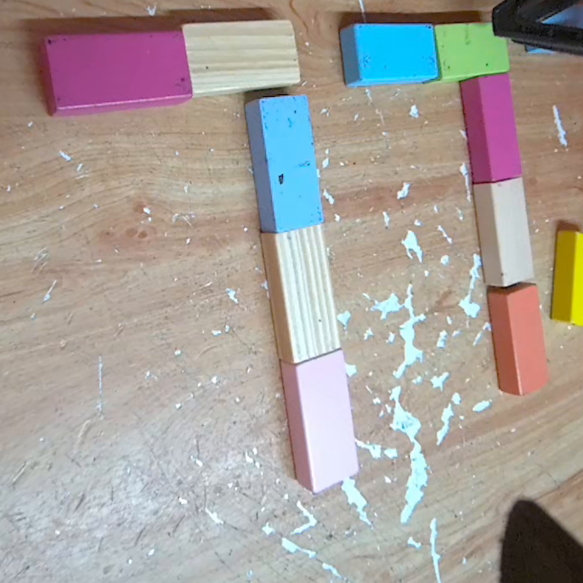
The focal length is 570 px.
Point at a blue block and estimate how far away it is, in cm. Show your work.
Location: (279, 116)
Edges: (253, 167), (315, 159)
Apparent size = sqrt((315 - 253)^2 + (167 - 159)^2) = 63 px
Actual size: about 3.2 cm
Distance from the camera = focal length * actual size / apparent size = 570 * 3.2 / 63 = 29.0 cm
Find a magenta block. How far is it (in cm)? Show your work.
Location: (104, 70)
Edges: (44, 77), (188, 64)
Apparent size = sqrt((188 - 44)^2 + (77 - 64)^2) = 145 px
Actual size: about 6.1 cm
Distance from the camera = focal length * actual size / apparent size = 570 * 6.1 / 145 = 24.0 cm
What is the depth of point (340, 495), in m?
0.300
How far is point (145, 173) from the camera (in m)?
0.256
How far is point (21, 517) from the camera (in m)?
0.228
